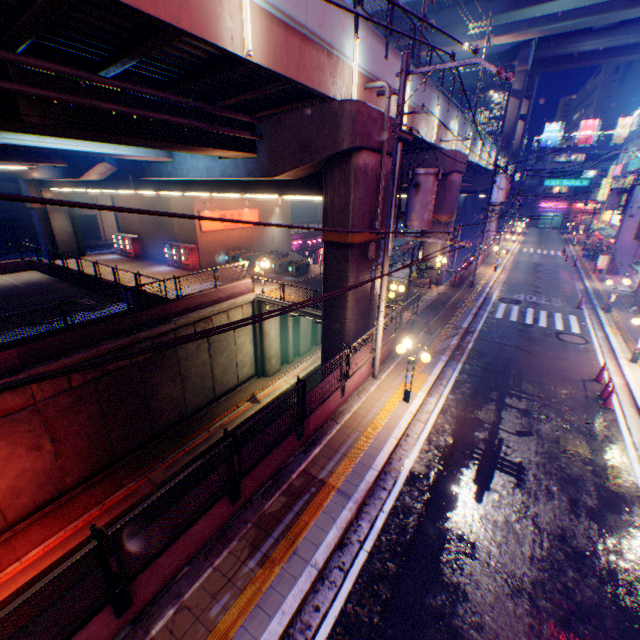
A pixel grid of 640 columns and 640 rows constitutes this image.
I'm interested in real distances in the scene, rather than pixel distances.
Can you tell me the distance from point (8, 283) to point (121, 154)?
55.4 ft

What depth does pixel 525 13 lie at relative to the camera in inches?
1232

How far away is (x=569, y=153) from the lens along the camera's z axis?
214 ft

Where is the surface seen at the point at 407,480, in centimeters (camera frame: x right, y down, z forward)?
(223, 409, 815)

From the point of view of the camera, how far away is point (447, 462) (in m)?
8.72

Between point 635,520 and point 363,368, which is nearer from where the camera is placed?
point 635,520

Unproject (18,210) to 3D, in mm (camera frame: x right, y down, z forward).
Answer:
(-33124, -12030, 35156)

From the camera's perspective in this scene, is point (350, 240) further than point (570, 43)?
No

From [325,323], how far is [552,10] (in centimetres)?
4071

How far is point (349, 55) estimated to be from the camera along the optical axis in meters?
10.4

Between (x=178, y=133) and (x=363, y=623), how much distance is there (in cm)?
1273

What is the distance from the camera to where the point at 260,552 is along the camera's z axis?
6270 mm

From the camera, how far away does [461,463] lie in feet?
28.5

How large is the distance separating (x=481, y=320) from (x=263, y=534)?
16.5 meters

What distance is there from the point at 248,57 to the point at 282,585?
10.8m

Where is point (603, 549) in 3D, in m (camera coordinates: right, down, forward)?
(5.89, 4.77, 6.64)

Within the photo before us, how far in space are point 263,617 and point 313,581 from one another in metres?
1.00

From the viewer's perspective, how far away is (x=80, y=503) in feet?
45.3

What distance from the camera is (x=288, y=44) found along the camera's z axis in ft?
26.8

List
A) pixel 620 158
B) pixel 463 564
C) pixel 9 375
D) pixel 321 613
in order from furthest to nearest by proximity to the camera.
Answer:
pixel 620 158
pixel 9 375
pixel 463 564
pixel 321 613

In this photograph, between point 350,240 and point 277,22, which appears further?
point 350,240

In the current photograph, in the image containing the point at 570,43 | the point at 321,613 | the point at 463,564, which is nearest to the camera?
the point at 321,613

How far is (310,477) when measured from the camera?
793cm
